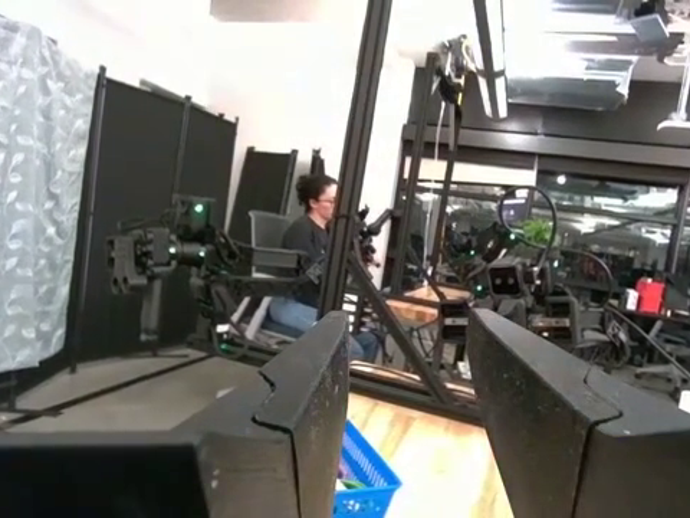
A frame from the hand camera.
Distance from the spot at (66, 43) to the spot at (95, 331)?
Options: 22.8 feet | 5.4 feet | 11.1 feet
5.4 feet

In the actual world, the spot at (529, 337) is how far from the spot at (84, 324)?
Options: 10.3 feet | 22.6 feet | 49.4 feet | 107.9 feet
10.3 feet

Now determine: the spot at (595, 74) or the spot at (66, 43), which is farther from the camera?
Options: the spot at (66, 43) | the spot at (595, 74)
the spot at (595, 74)

